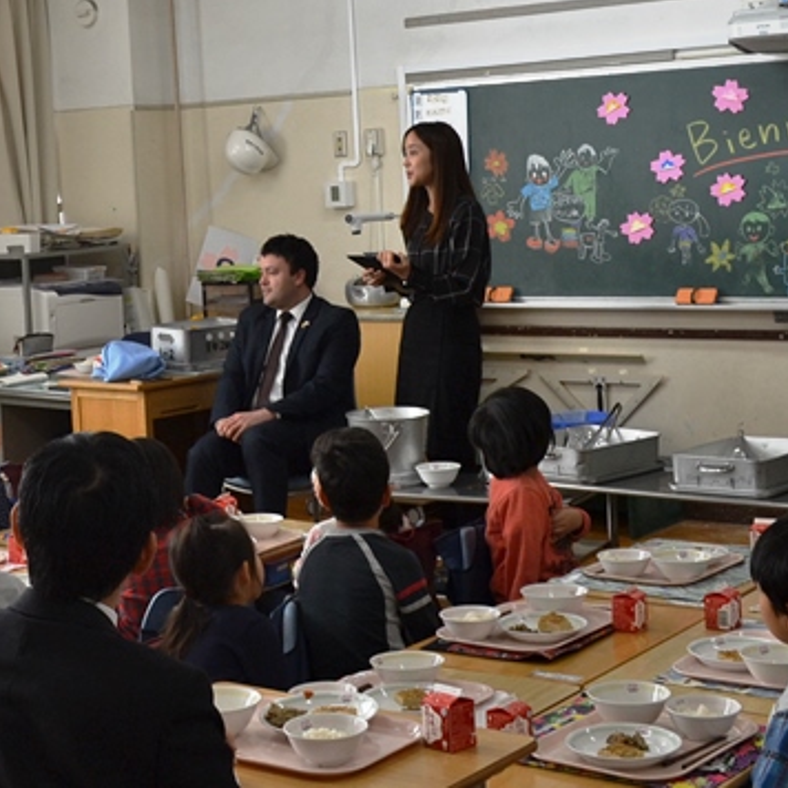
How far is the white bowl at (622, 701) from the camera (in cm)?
293.8
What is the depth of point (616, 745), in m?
2.85
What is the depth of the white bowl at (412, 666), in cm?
323.2
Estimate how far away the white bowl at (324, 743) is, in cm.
265.8
